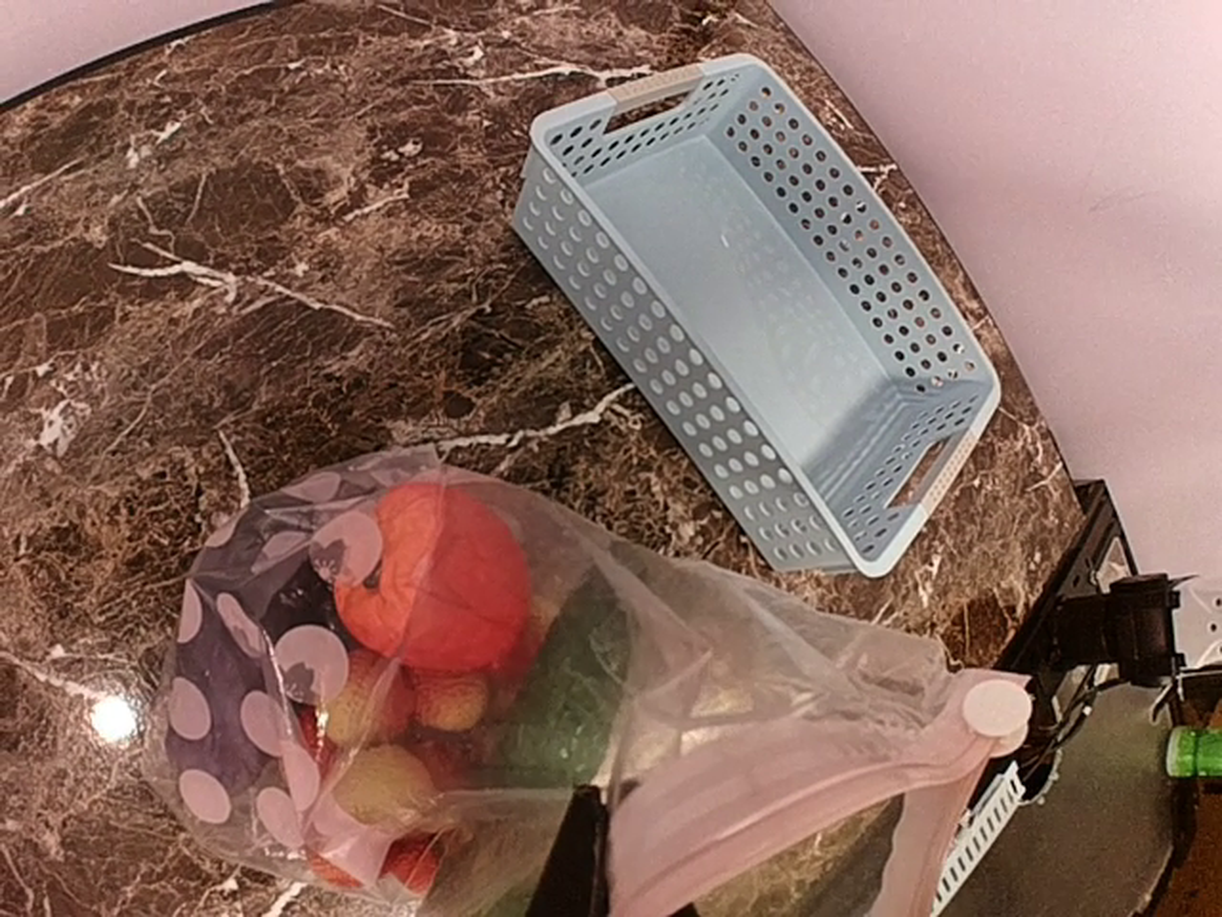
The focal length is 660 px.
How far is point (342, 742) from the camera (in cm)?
20.3
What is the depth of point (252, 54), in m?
0.340
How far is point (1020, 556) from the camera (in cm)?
48.8
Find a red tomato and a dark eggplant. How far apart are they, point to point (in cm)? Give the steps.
Red tomato: at (438, 572), depth ≈ 20.1 cm
Dark eggplant: at (245, 671), depth ≈ 20.9 cm
Offset across the image ≈ 8.9 cm
Depth offset = 20.9 - 20.1 = 0.8 cm
Straight-line distance = sqrt(offset across the image^2 + depth offset^2) = sqrt(8.9^2 + 0.8^2) = 8.9 cm
